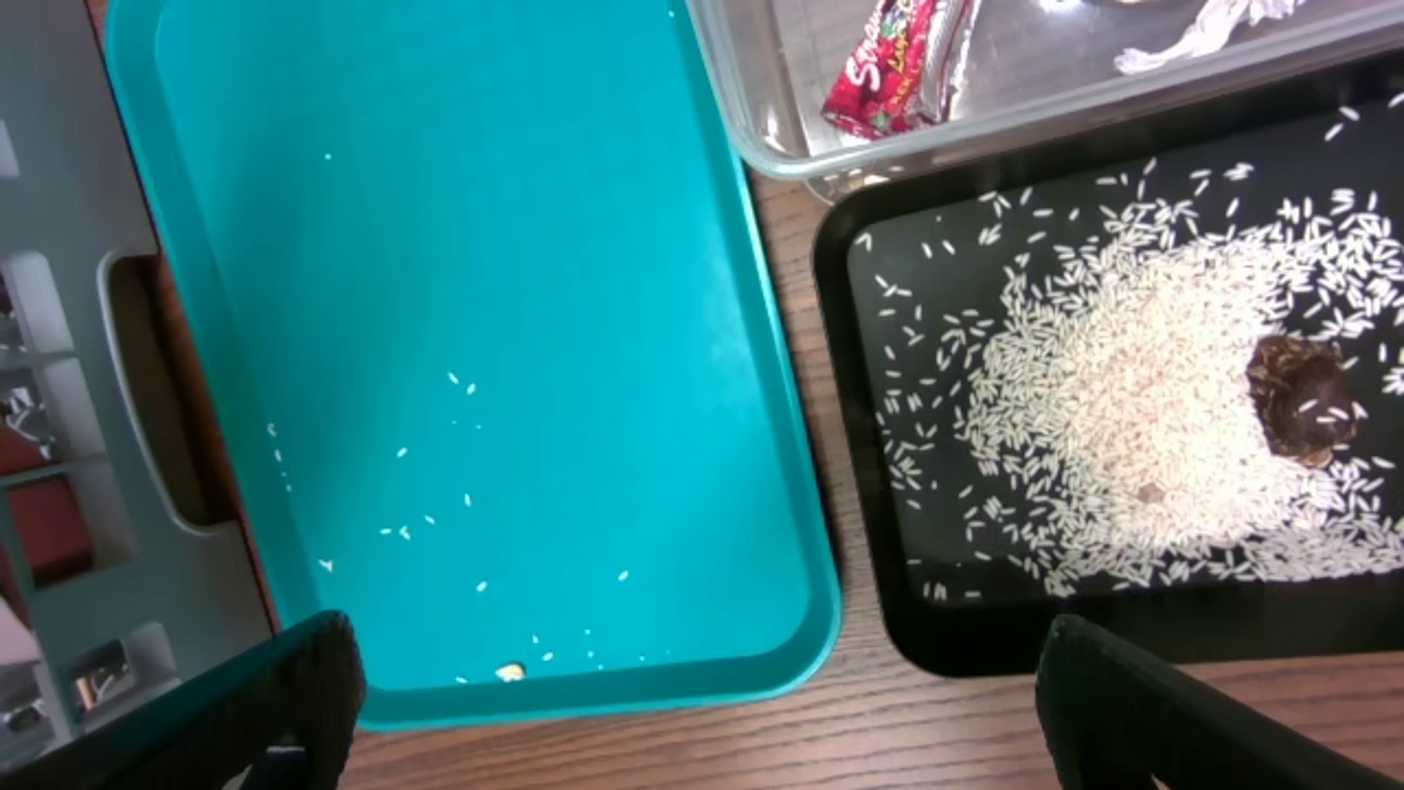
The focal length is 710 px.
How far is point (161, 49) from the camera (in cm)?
36.5
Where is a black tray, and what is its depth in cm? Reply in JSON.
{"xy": [1207, 622], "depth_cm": 26.7}
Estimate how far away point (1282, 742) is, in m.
0.061
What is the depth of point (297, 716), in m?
0.081
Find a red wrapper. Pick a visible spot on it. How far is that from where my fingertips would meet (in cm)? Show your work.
Where the fingertips would meet: pixel (694, 654), depth ≈ 9.5 cm
Red wrapper: pixel (909, 53), depth ≈ 25.8 cm
Forward = object depth - fingertip depth = 25.8 - 9.5 = 16.3 cm
Right of the fingertips ≈ 7.8 cm
Down from the fingertips ≈ -15.8 cm
Distance = √(forward² + right² + down²) = √(16.3² + 7.8² + (-15.8)²) = 24.0 cm
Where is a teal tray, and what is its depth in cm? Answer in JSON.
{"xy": [442, 172], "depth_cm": 33.3}
